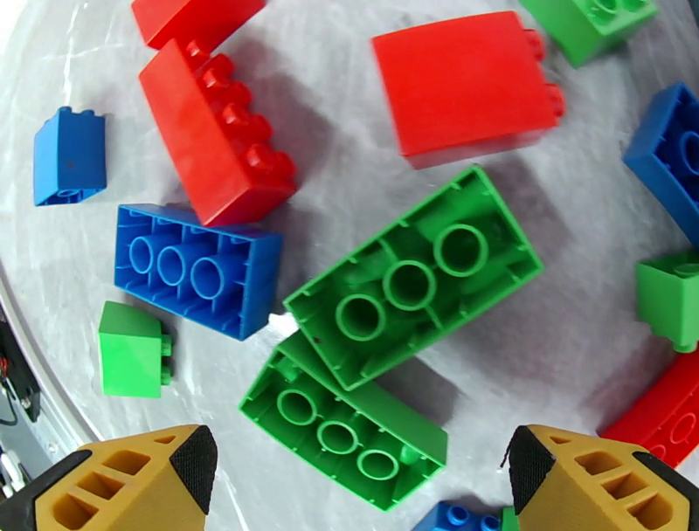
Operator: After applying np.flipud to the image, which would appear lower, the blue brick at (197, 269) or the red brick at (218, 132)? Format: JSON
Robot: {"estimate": "the red brick"}
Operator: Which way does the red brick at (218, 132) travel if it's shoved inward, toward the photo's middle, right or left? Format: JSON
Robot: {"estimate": "right"}
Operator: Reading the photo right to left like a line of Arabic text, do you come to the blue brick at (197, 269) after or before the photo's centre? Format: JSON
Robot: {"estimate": "after"}
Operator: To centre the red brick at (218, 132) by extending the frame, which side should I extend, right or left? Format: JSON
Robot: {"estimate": "left"}
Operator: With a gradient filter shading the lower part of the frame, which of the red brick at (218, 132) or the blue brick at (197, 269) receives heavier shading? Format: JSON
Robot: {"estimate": "the blue brick"}
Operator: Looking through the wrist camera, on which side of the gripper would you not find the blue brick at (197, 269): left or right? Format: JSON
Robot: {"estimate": "right"}
